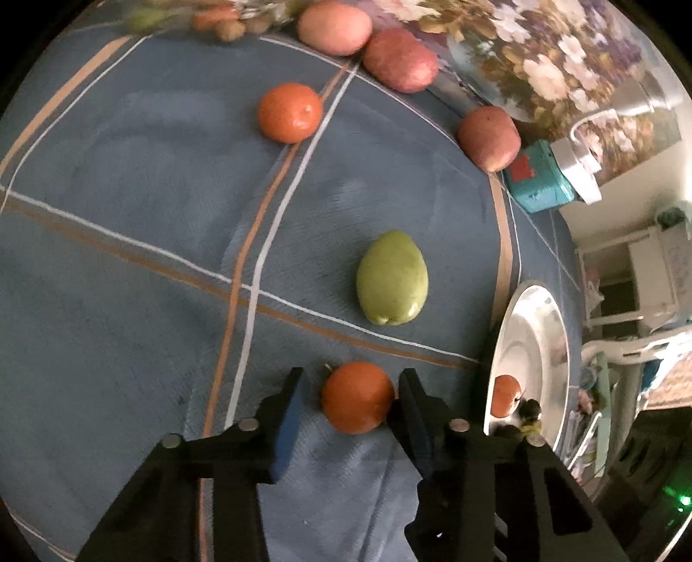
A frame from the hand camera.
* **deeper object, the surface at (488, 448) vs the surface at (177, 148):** surface at (177, 148)
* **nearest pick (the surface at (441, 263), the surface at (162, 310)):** surface at (162, 310)
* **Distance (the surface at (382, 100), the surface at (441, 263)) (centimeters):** 15.5
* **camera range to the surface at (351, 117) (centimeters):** 16.1
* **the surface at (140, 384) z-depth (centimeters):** 8.5
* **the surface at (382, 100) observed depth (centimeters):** 18.3
